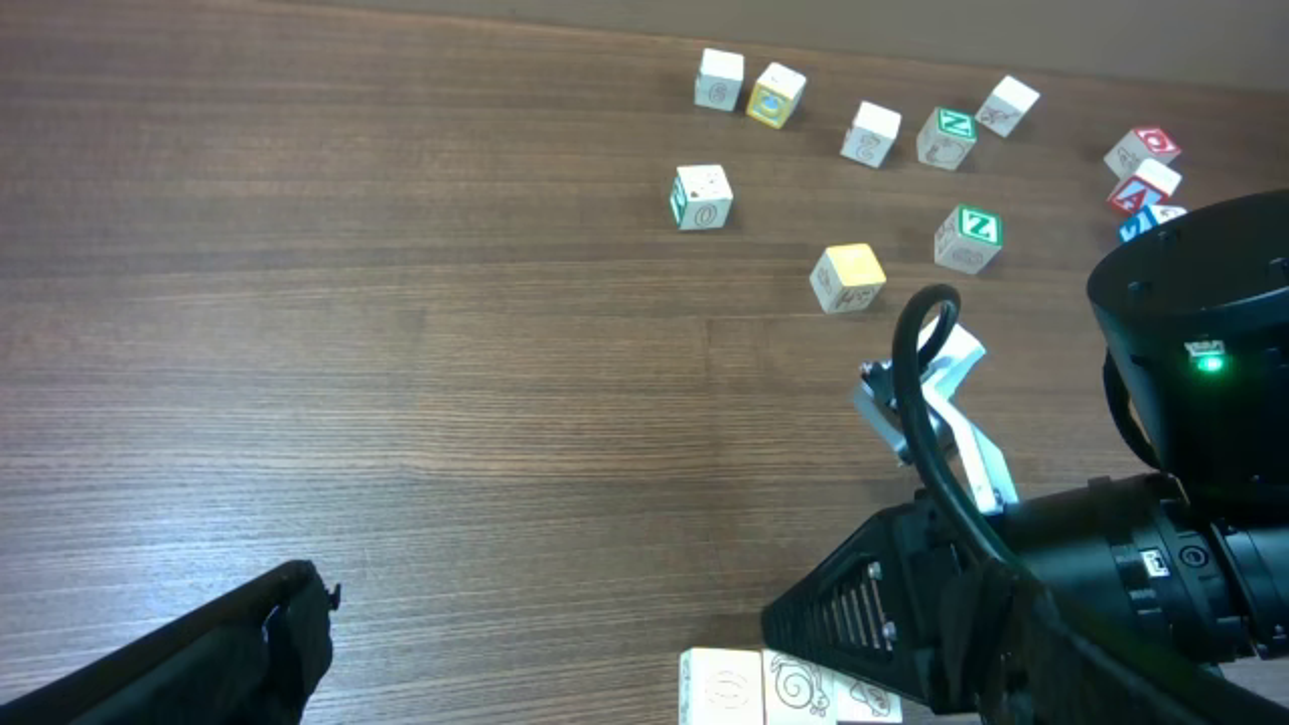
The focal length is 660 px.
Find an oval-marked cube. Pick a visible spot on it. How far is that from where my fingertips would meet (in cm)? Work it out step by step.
Where the fingertips would meet: pixel (640, 596), depth: about 9.5 cm
Oval-marked cube: pixel (969, 234), depth: about 42.4 cm
Forward = object depth - fingertip depth = 42.4 - 9.5 = 32.9 cm
Right of the fingertips: about 21.1 cm
Down from the fingertips: about -11.9 cm
Straight-line distance = sqrt(forward^2 + right^2 + down^2) = sqrt(32.9^2 + 21.1^2 + (-11.9)^2) = 40.9 cm
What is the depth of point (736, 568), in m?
0.32
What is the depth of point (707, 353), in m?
0.38
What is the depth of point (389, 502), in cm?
31.4
